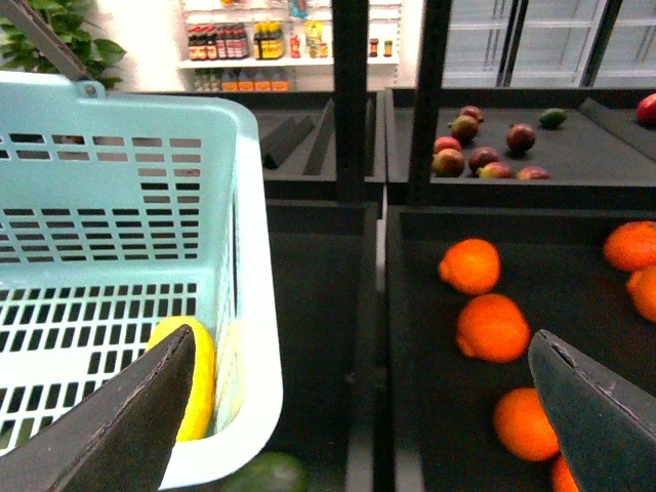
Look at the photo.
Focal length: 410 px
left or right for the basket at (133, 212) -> Left, judging by the image.
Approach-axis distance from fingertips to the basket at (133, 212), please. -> Close to 27.4cm.
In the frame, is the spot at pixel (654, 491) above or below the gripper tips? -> In the frame, the spot at pixel (654, 491) is below the gripper tips.
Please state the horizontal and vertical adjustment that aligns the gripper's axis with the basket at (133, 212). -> Move the gripper 19.3cm left and 9.1cm down.
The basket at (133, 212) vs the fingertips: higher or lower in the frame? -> The basket at (133, 212) is higher in the frame.
